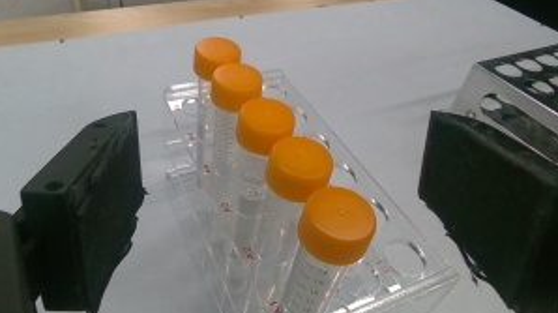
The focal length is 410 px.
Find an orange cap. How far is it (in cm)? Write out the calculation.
Location: (337, 223)
Edge pixels: (322, 259), (351, 192)
Size in the image = sqrt((351 - 322)**2 + (259 - 192)**2) = 73 px
Actual size ~ 2.2 cm
Distance from the camera = focal length * actual size / size in the image = 410 * 2.2 / 73 = 12.4 cm
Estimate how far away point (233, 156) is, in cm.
18.3
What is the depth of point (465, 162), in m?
0.09
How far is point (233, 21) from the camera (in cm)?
46.8
